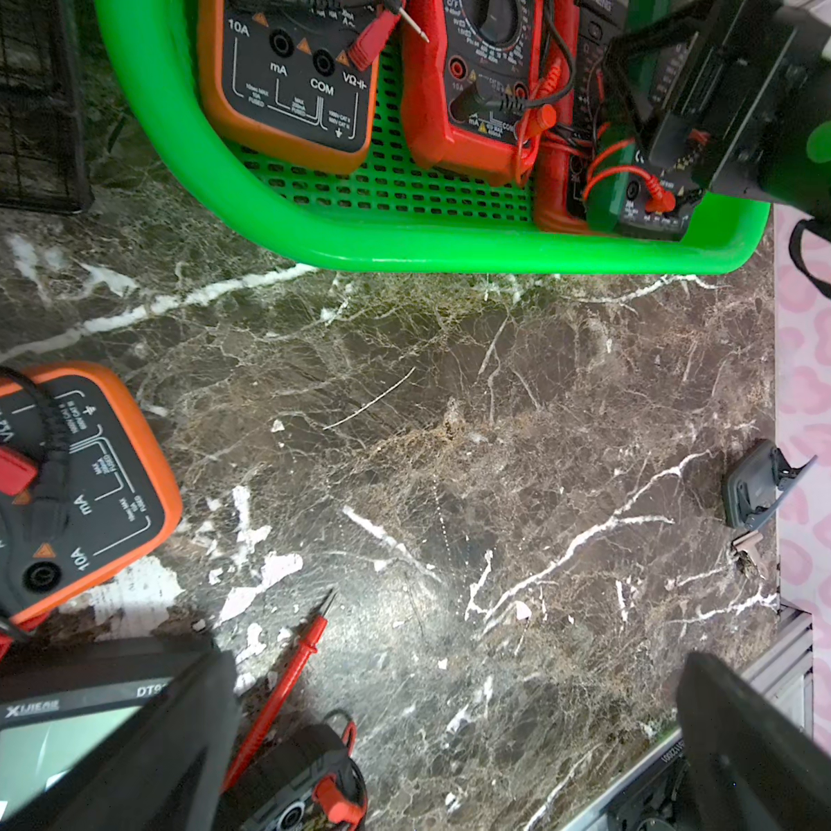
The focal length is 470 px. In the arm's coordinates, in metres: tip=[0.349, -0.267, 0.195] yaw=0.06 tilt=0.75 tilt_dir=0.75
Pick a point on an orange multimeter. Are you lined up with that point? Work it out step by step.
Orange multimeter: pixel (286, 96)
Where the gripper would land if it went straight down: (257, 513)
Gap right in the image ≈ 0.005 m
Gap up in the image ≈ 0.180 m
Image right, in the arm's axes = (cos(yaw), sin(yaw)) = (cos(0.06), sin(0.06)) = (0.998, 0.060)
Image up, in the arm's axes = (-sin(yaw), cos(yaw)) = (-0.060, 0.998)
Move = gap right × image right + gap up × image up = 0.005 × (0.998, 0.060) + 0.180 × (-0.060, 0.998) = (-0.006, 0.180) m
Goal = tip + move = (0.349, -0.267) + (-0.006, 0.180) = (0.343, -0.087) m
Distance to move = √((-0.006)² + 0.180²) = 0.180 m
Lined up (within 0.02 m)? 0.180 ≥ 0.02, so no
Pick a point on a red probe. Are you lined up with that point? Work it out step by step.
Red probe: pixel (314, 633)
Where the gripper would land if it went straight down: (257, 513)
Gap right in the image ≈ 0.025 m
Gap up in the image ≈ -0.063 m
Image right, in the arm's axes = (cos(yaw), sin(yaw)) = (cos(0.06), sin(0.06)) = (0.998, 0.060)
Image up, in the arm's axes = (-sin(yaw), cos(yaw)) = (-0.060, 0.998)
Move = gap right × image right + gap up × image up = 0.025 × (0.998, 0.060) + (-0.063) × (-0.060, 0.998) = (0.029, -0.061) m
Goal = tip + move = (0.349, -0.267) + (0.029, -0.061) = (0.378, -0.328) m
Distance to move = √(0.029² + (-0.061)²) = 0.068 m
Lined up (within 0.02 m)? 0.068 ≥ 0.02, so no
